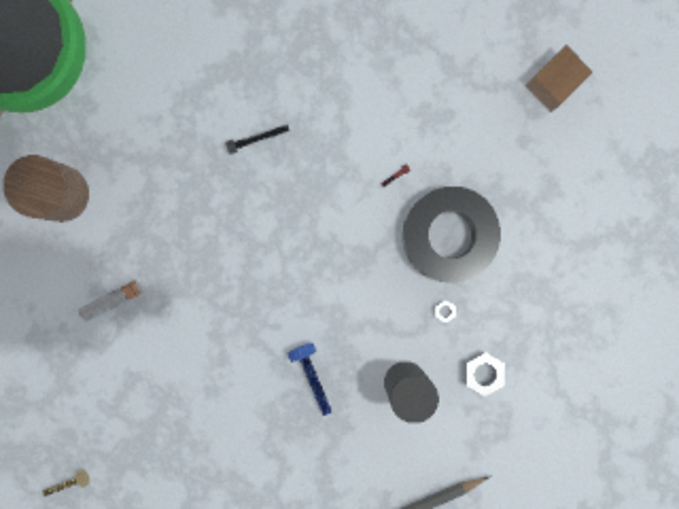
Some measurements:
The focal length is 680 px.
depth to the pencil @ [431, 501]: 459 mm
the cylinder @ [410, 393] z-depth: 407 mm
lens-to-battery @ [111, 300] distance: 462 mm
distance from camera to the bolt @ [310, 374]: 457 mm
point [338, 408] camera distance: 470 mm
